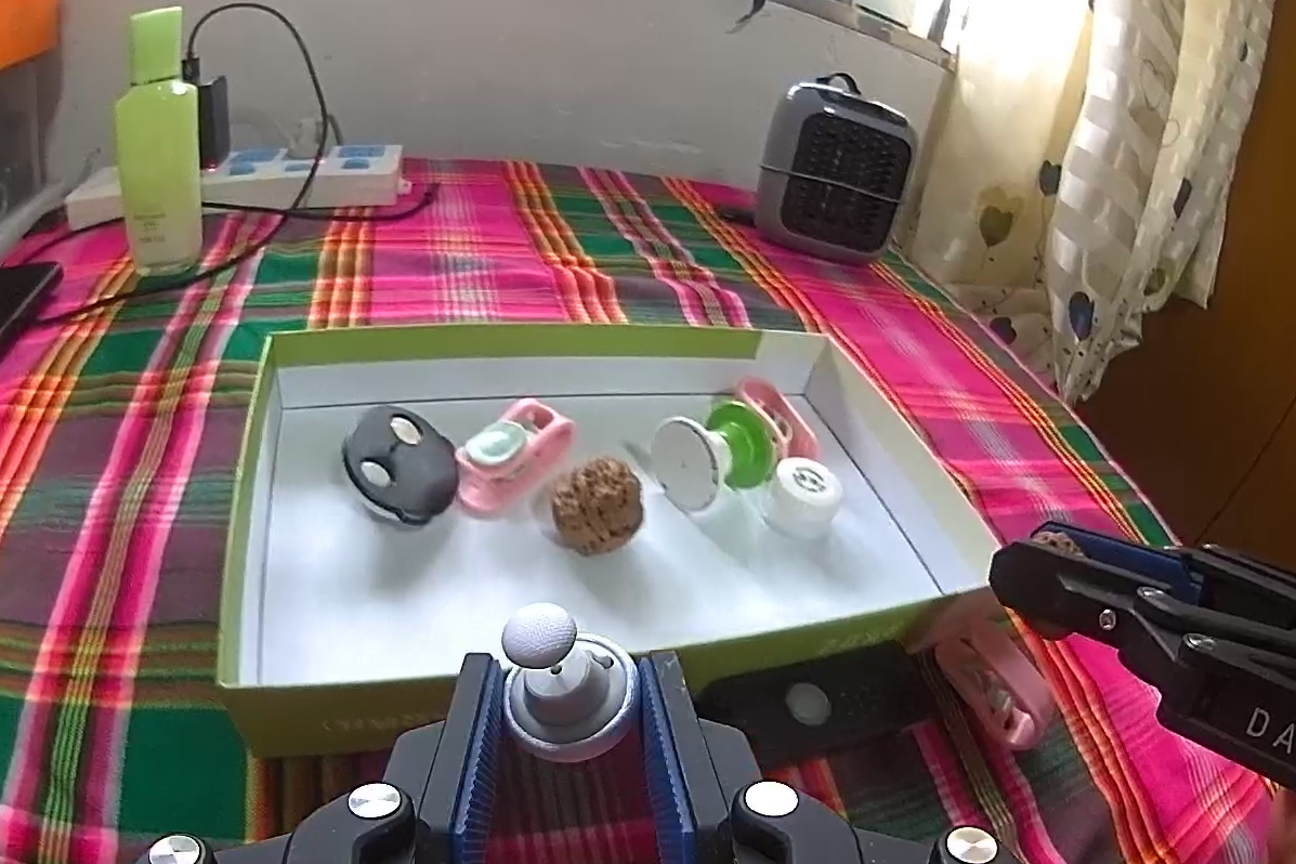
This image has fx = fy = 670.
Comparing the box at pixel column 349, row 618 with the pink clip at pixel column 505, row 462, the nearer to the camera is the box.
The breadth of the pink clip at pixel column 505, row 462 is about three centimetres.
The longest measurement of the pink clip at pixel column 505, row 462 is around five centimetres.
